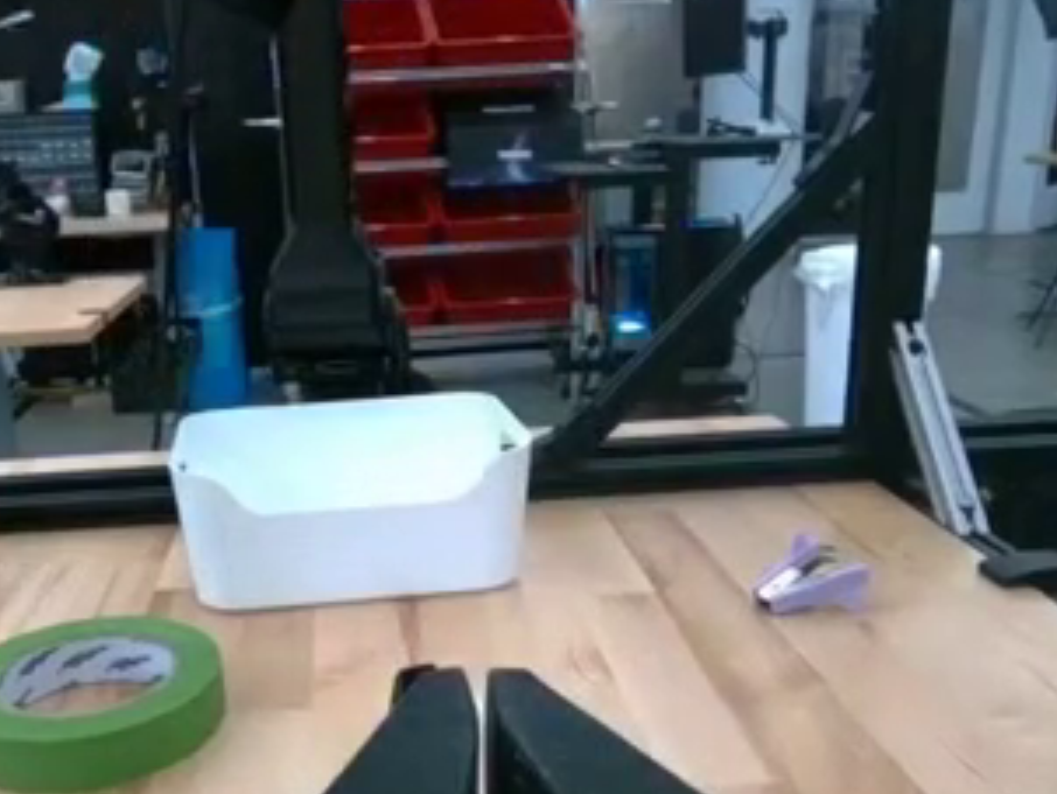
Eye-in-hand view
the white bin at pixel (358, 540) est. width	185 millimeters
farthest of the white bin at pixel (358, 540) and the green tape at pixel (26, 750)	the white bin
